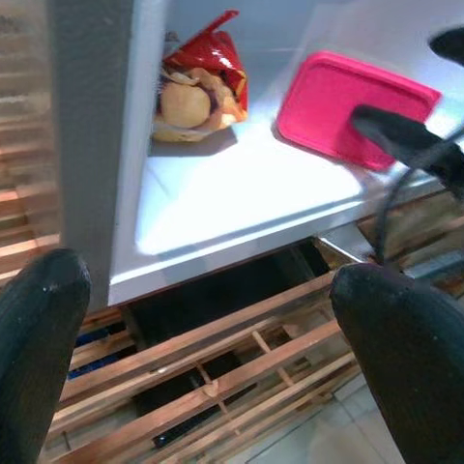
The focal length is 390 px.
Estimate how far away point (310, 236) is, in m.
0.274
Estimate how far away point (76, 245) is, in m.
0.155
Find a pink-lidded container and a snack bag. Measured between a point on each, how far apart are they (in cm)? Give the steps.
Pink-lidded container: pixel (333, 82), depth ~ 24.7 cm
Snack bag: pixel (203, 79), depth ~ 23.8 cm
Gap across the image ~ 8.4 cm
Depth gap = 24.7 - 23.8 = 0.9 cm
Total distance = sqrt(gap across the image**2 + depth gap**2) = sqrt(8.4**2 + 0.9**2) = 8.4 cm
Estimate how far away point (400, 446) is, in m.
0.075
